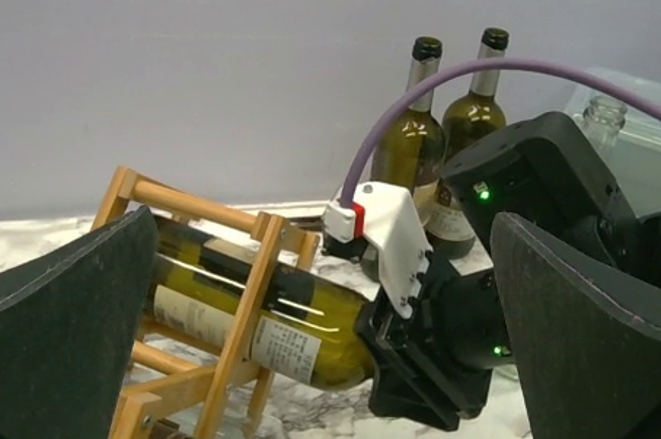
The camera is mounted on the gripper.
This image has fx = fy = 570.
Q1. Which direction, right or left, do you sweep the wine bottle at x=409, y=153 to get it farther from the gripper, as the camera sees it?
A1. right

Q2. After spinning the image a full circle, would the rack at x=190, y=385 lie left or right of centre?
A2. left

